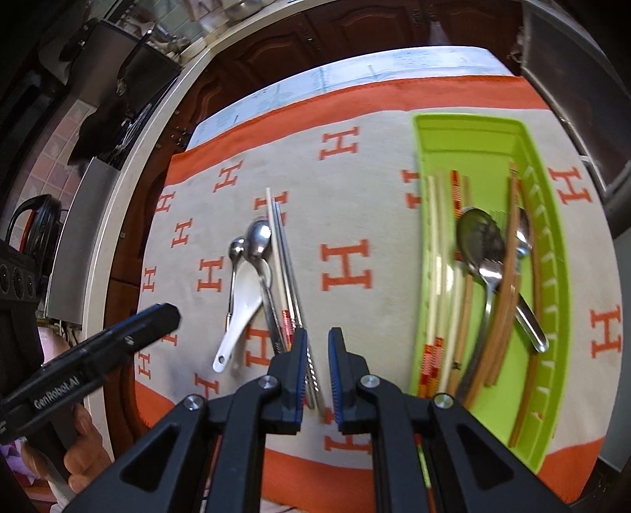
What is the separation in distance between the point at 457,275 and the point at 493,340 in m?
0.057

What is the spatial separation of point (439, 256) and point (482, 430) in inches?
5.74

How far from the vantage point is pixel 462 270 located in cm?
16.0

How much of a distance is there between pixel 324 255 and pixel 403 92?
0.785ft

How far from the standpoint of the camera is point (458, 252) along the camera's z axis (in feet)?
0.539

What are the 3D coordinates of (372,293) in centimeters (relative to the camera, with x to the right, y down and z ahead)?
(4.5, 1.7, 19.1)

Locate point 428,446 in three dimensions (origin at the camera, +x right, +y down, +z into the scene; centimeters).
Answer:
(3.5, 5.4, 5.4)

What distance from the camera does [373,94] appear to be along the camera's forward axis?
24.6 cm

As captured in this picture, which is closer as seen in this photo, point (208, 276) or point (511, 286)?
point (511, 286)

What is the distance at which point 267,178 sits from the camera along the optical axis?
274 millimetres

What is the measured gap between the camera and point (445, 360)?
0.151 meters

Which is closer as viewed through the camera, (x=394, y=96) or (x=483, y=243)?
(x=483, y=243)

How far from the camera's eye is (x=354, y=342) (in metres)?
0.186

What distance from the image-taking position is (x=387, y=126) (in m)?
0.225

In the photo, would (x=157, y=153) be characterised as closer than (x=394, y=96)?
No

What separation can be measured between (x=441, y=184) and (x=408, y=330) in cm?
13.1

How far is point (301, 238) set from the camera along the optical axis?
0.760ft
